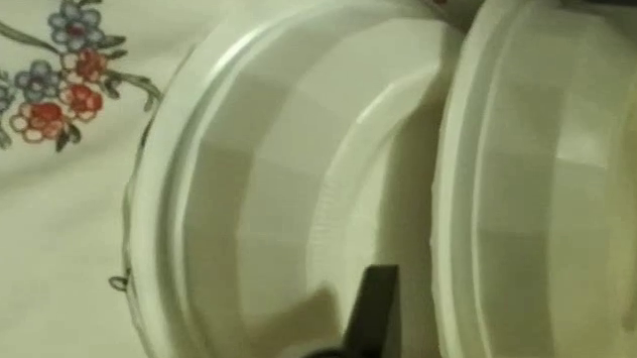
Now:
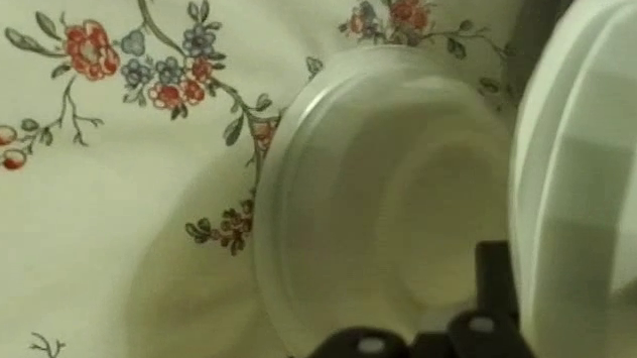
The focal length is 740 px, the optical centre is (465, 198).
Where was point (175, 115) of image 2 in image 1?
[62, 144]
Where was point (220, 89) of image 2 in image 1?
[123, 84]
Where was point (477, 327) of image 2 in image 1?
on the gripper
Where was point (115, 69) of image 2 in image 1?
out of view
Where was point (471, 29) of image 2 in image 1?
out of view
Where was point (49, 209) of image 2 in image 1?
out of view
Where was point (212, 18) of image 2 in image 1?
out of view
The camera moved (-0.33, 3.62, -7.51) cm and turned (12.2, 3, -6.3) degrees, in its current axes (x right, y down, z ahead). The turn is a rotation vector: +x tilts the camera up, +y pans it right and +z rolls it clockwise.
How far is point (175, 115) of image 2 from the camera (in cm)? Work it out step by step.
Match in image 1: (62, 144)
Lens distortion: small
Without the rotation = (62, 144) rotated by (-12.2, -3, 6.3) degrees = (10, 255)
Disparity in x = 10 - 175 = -165 px
Pixels from centre = 10 - 465 = -455 px
Depth = (focal length * move right - pixels from centre * move ahead) / disparity = (740 * (-0.33) - (-455) * (-7.51)) / (-165) = (-244.2 - 3417.05) / (-165) = -3661.25 / (-165) = 22.2 cm
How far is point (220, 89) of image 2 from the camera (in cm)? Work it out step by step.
Match in image 1: (123, 84)
Lens distortion: small
Without the rotation = (123, 84) rotated by (-12.2, -3, 6.3) degrees = (87, 202)
Disparity in x = 87 - 220 = -133 px
Pixels from centre = 87 - 465 = -378 px
Depth = (focal length * move right - pixels from centre * move ahead) / disparity = (740 * (-0.33) - (-378) * (-7.51)) / (-133) = (-244.2 - 2838.78) / (-133) = -3082.98 / (-133) = 23.2 cm
